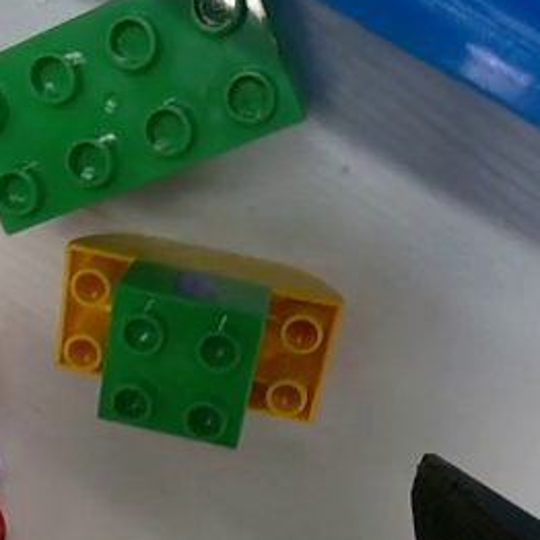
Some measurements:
> Suppose the picture is drawn on a screen starting at its top row. Which shows up first, the green lego at [159, 81] or the green brick at [188, 328]?
the green lego
> Suppose a half-photo thumbnail must exclude the green lego at [159, 81]. Which half, left or right, should it show?
right
> Reading the image line by line, starting at the top like a page of text, which of the green brick at [188, 328] or the green lego at [159, 81] comes earlier?
the green lego
> Sweeping sideways from the photo's centre, which direction gets you to the green brick at [188, 328] before you hit the edge, right or left?
left
